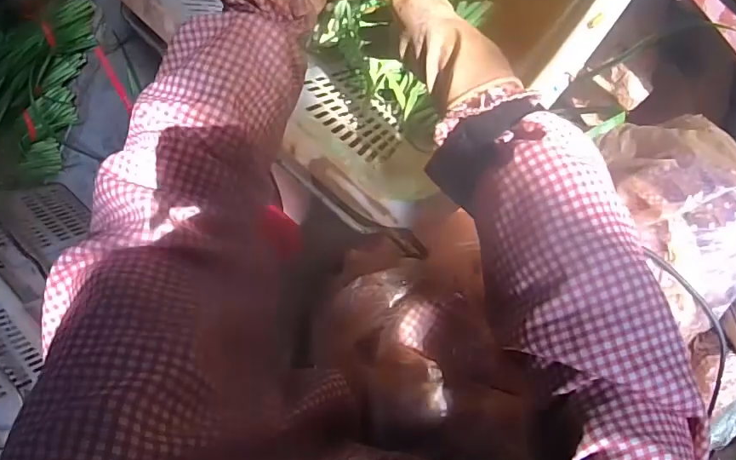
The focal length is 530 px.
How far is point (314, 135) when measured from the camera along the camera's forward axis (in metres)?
0.457

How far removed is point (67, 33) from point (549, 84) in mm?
821

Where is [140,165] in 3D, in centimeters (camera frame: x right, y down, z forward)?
(-13.8, -3.7, 29.8)

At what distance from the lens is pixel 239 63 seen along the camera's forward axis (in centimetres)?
31.5

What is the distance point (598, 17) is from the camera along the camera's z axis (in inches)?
14.52

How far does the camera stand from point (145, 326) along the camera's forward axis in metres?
0.230

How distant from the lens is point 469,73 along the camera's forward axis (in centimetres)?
35.2

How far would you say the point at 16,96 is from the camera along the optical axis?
27.89 inches

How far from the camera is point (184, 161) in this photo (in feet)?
0.971

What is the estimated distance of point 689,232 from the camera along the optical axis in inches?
13.63

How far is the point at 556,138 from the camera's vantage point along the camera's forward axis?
29.2 centimetres

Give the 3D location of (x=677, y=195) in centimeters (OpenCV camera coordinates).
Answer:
(24.5, -1.4, 36.0)

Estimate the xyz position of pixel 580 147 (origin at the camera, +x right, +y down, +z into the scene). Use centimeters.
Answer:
(13.2, -4.4, 29.9)
